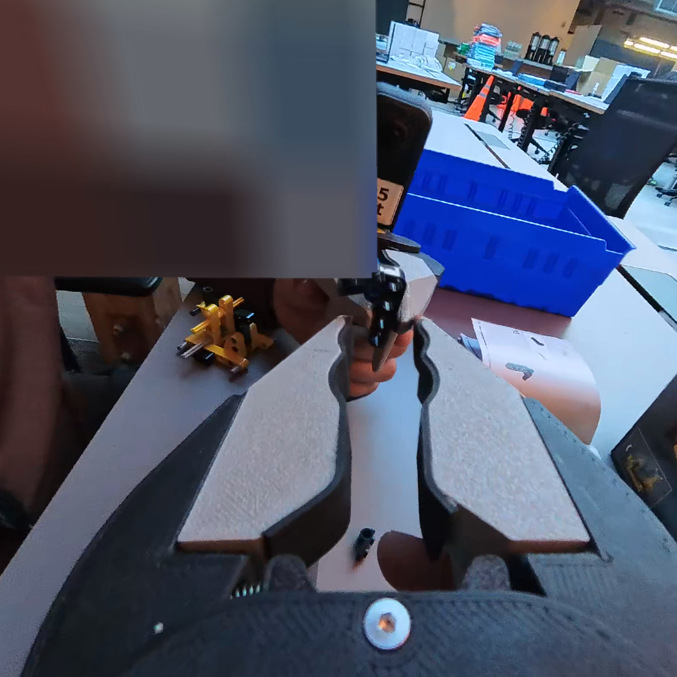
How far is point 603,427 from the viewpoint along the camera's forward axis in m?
0.31

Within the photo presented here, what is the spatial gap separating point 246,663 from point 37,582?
20.7 centimetres

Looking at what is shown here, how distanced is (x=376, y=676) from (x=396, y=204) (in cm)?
26.6

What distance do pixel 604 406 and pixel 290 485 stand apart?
14.49 inches

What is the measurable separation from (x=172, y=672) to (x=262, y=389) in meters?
0.06

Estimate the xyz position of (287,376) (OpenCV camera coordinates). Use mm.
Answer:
(-12, 10, 104)

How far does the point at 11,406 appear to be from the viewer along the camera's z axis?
290 mm

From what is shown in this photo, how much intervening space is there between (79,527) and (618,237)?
1.725 ft

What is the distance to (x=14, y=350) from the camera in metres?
0.29

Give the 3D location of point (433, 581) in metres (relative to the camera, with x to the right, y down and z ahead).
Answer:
(0.054, 0.135, 0.203)

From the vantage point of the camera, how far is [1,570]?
265 mm

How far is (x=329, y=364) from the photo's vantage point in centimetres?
10.7

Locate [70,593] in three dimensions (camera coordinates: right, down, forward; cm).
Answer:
(-3.8, 3.7, 6.0)

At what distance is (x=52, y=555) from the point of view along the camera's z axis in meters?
0.20

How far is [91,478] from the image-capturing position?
235 millimetres

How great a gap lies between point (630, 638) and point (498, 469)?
0.03 metres

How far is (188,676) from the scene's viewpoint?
0.05 meters

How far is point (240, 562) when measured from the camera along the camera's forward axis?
0.06m
